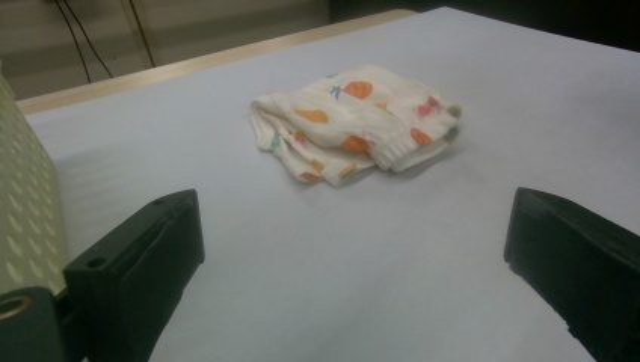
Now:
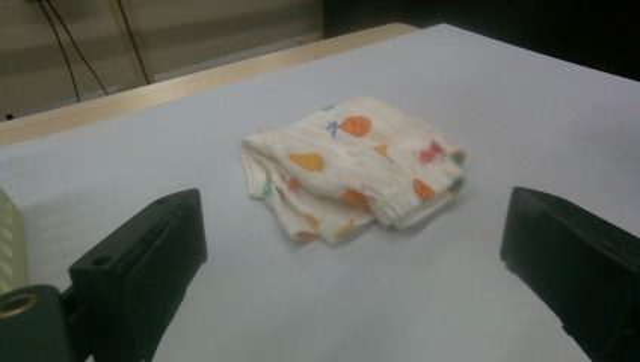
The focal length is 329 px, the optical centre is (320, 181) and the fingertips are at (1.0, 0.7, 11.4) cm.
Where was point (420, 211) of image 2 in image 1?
[417, 156]
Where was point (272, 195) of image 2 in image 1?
[280, 146]
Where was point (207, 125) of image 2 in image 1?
[218, 94]
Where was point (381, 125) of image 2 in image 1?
[382, 89]
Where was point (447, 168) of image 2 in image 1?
[443, 118]
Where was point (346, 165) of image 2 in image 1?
[348, 119]
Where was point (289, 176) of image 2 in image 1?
[296, 129]
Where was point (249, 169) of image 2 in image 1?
[258, 127]
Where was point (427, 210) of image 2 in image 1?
[424, 156]
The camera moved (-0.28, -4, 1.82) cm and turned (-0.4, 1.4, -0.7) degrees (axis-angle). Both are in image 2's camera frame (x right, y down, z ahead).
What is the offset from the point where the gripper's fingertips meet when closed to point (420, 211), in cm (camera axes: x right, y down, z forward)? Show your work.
Same point in image 1: (417, 156)
Lens distortion: small
Corrected for the turn = (417, 156) rotated by (0.4, -1.4, 0.7) degrees = (409, 155)
Parallax in y = 155 - 211 = -56 px
Pixels from centre = 155 - 181 = -26 px
Depth = (focal length * move down - pixels from centre * move ahead) / parallax = (329 * (-4) - (-26) * 1.82) / (-56) = (-1316 - (-47.32)) / (-56) = -1268.68 / (-56) = 22.7 cm
Right of the camera = (x - centre x) * depth / focal length = (420 - 320) * 22.7 / 329 = 6.9 cm
Down from the camera = (y - centre y) * depth / focal length = (211 - 181) * 22.7 / 329 = 2.1 cm
Offset = (right, down, depth) - fingertips = (6.9, 2.1, 22.7) - (1.0, 0.7, 11.4) = (5.9, 1.4, 11.3) cm
Would the fingertips close on that exact spot? no
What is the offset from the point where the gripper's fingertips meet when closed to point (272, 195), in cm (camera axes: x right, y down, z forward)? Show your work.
Same point in image 1: (280, 146)
Lens distortion: small
Corrected for the turn = (280, 146) rotated by (0.4, -1.4, 0.7) degrees = (272, 143)
Parallax in y = 143 - 195 = -52 px
Pixels from centre = 143 - 181 = -38 px
Depth = (focal length * move down - pixels from centre * move ahead) / parallax = (329 * (-4) - (-38) * 1.82) / (-52) = (-1316 - (-69.16)) / (-52) = -1246.84 / (-52) = 24.0 cm
Right of the camera = (x - centre x) * depth / focal length = (272 - 320) * 24.0 / 329 = -3.5 cm
Down from the camera = (y - centre y) * depth / focal length = (195 - 181) * 24.0 / 329 = 1.0 cm
Offset = (right, down, depth) - fingertips = (-3.5, 1.0, 24.0) - (1.0, 0.7, 11.4) = (-4.5, 0.3, 12.6) cm
Would the fingertips close on that exact spot? no
